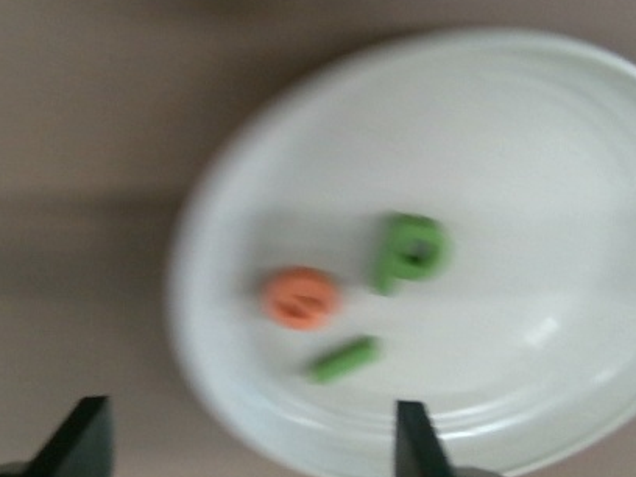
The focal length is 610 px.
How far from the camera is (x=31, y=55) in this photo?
0.622ft

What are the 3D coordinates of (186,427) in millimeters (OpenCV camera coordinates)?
(-61, 87, 282)

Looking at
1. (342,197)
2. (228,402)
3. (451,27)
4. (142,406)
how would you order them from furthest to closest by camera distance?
1. (142,406)
2. (228,402)
3. (342,197)
4. (451,27)

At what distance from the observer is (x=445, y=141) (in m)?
0.21

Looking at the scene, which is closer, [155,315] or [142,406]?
[155,315]

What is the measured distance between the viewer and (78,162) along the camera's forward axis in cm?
21.0

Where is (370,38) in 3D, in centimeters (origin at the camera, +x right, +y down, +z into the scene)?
(1.7, -6.5, 19.3)

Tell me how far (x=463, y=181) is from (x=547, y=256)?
5.0cm

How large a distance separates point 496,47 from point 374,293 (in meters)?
0.10

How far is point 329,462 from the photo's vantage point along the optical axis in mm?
266

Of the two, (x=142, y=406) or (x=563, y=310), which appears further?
(x=142, y=406)

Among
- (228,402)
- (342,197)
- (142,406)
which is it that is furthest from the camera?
(142,406)

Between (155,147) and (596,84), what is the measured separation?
0.15 metres

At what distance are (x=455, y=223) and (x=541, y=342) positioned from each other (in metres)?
0.07

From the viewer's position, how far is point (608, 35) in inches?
7.79

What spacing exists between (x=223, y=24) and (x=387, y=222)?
9.1 centimetres

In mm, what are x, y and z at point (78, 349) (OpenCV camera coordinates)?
(-101, 47, 254)

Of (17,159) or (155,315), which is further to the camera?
(155,315)

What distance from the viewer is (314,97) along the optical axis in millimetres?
179

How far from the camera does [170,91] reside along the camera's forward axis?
0.650 ft

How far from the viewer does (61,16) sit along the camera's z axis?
0.604 ft

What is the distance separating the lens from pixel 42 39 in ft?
0.61

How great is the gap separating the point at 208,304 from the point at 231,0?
0.347 feet
